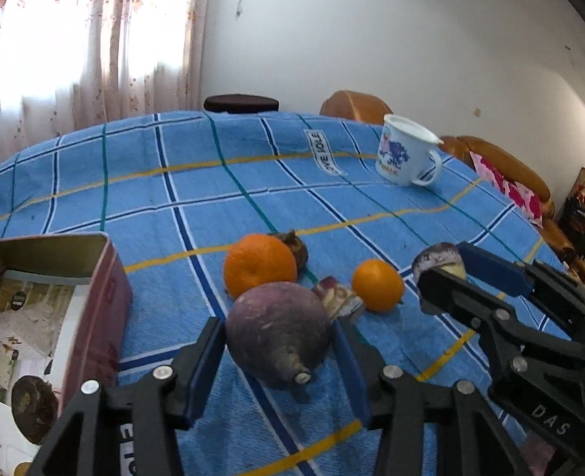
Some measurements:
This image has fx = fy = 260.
- pixel of the open pink tin: column 111, row 290
- Euclidean distance the spot at column 331, row 128 to the spot at column 481, row 257: 13.5 inches
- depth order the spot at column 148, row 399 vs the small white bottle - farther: not in this picture
- round purple fruit position in the image: column 281, row 327
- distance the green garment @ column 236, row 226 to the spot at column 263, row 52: green garment not found
- viewer distance to the spot at column 66, row 188: 8.8 inches
